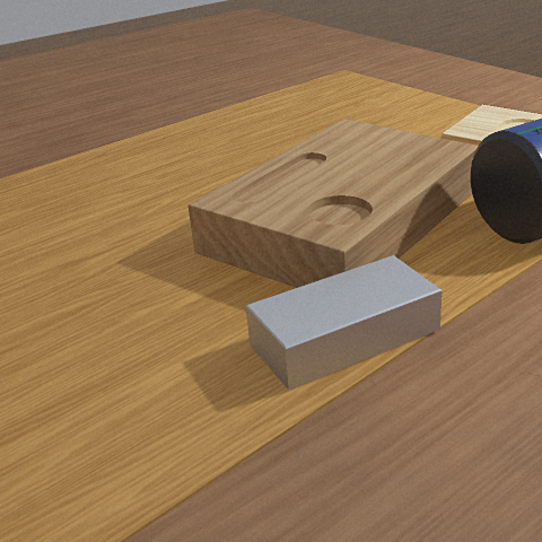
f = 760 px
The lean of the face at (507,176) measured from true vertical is 0 degrees.
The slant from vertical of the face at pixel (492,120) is 89 degrees.
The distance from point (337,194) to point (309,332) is 140 mm.
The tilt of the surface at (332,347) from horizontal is 90 degrees.
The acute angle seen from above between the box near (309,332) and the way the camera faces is 66 degrees.
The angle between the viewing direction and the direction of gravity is 59 degrees.
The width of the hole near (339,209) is 40 mm.
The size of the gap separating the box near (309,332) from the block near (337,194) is 6 mm.
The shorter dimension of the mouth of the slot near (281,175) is 22 mm.
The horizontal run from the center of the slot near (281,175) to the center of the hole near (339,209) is 66 mm.
